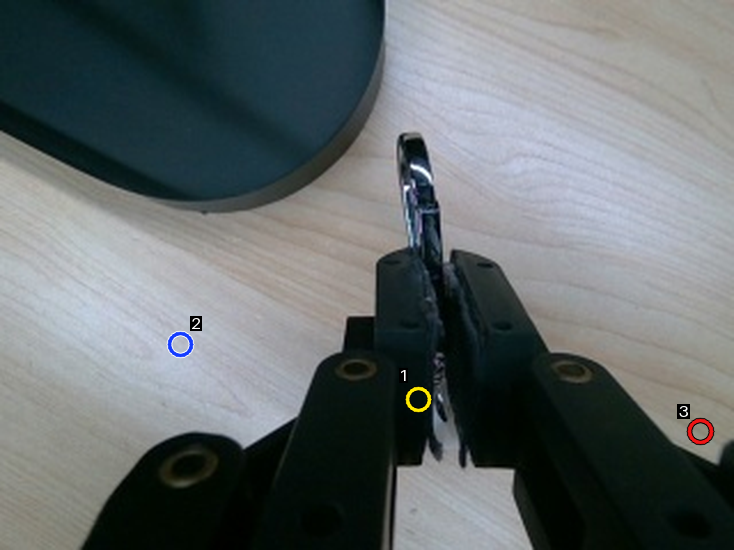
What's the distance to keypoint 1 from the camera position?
7.9 centimeters
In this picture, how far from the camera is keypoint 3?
21.2 centimeters
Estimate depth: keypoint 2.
22.5 centimeters
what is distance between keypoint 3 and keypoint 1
19.9 centimeters
